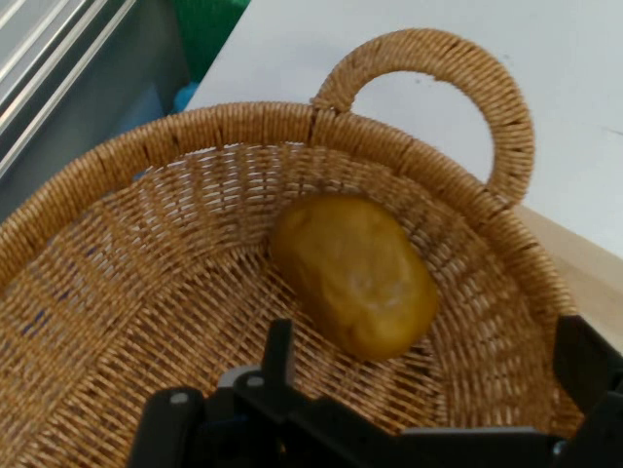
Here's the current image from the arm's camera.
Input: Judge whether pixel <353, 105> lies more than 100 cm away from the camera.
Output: no
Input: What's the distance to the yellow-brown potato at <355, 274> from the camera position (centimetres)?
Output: 26.9 cm
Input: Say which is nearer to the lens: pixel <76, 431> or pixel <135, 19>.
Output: pixel <76, 431>
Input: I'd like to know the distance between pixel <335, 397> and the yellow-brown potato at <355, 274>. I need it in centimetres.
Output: 6.8 cm
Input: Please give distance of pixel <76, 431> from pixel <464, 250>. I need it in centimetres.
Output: 20.7 cm
